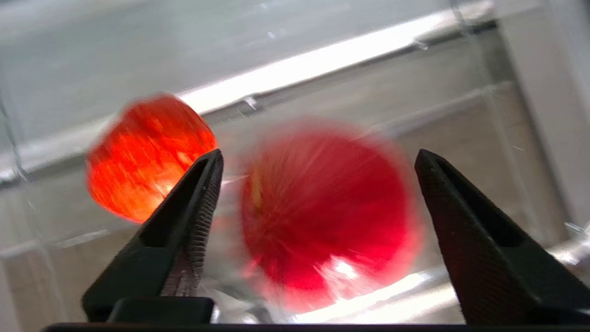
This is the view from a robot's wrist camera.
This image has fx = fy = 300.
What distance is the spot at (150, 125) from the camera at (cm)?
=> 16.1cm
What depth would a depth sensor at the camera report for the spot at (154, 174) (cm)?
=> 16.2cm
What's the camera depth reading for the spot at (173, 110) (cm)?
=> 16.8cm
